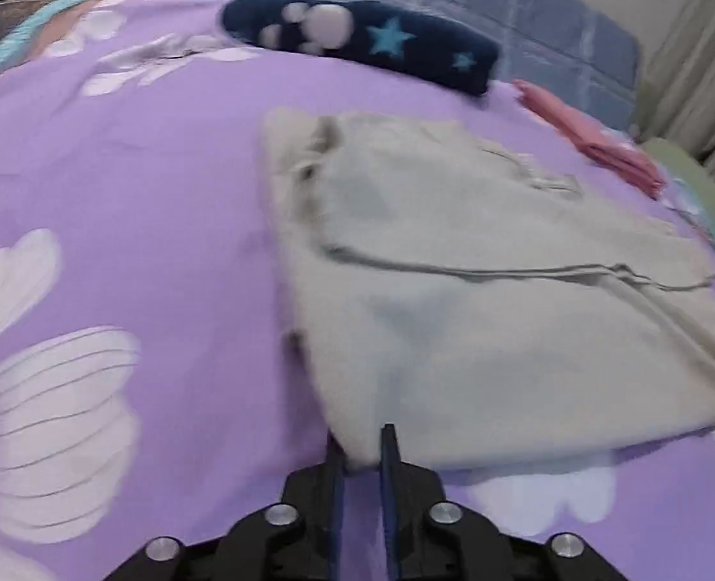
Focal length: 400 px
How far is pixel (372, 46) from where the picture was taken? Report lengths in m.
0.423
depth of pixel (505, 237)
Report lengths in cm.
22.8
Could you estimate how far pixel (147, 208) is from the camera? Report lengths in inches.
7.1
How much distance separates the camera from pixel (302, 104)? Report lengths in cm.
29.7
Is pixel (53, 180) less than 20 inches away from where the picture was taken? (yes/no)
yes
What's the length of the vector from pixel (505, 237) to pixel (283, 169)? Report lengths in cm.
13.6
